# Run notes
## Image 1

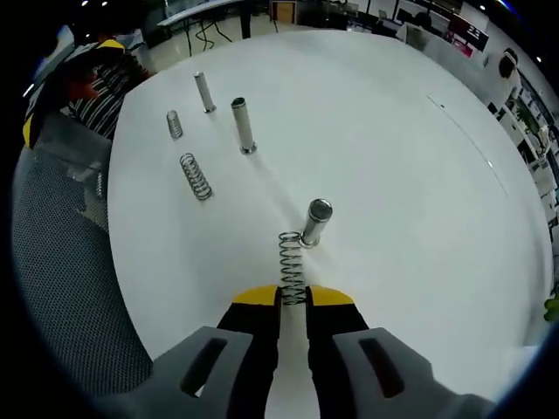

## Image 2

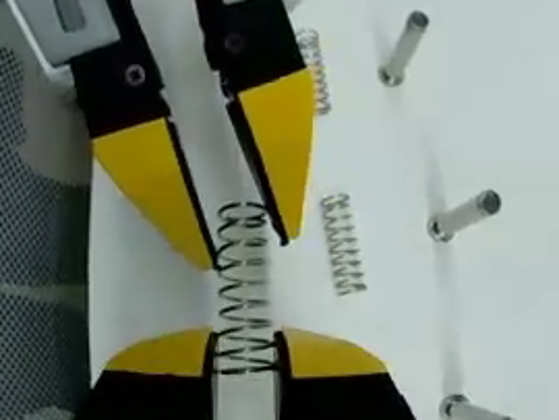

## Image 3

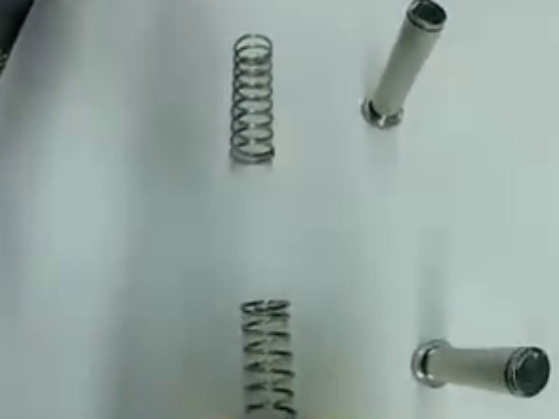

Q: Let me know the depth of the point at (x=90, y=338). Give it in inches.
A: 4.8 inches
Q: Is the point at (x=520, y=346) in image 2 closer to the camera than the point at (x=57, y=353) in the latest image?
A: Nope
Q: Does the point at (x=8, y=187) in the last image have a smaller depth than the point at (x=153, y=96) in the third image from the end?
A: Yep
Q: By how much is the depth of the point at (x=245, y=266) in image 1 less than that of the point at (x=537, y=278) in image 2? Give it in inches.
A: 4.0 inches
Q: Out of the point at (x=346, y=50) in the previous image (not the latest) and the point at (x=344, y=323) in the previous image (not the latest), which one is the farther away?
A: The point at (x=346, y=50) in the previous image (not the latest)
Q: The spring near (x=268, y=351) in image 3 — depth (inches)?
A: 4.8 inches
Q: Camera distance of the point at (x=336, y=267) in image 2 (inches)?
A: 8.9 inches
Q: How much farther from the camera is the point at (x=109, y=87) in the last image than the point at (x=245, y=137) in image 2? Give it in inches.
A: 1.4 inches
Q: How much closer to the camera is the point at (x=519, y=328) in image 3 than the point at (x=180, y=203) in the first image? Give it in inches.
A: 0.9 inches
